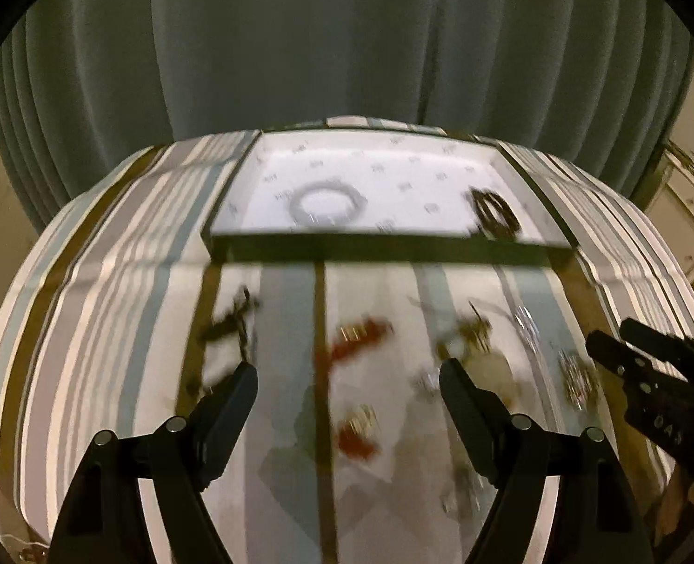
| more remote of the point at x=478, y=167 and the point at x=555, y=212 | The point at x=478, y=167 |
| distance between the point at x=244, y=77 and the point at x=131, y=270 | 56.9 cm |
| the point at x=131, y=270 depth from viewpoint | 21.2 cm |
| dist the point at x=555, y=212 to the point at x=478, y=167 | 14.2 cm |
| the point at x=162, y=152 distance from viewpoint | 39.5 cm |
| the point at x=215, y=103 z distance from camera | 56.0 cm |
| distance camera to the point at x=317, y=386 | 16.0 cm |
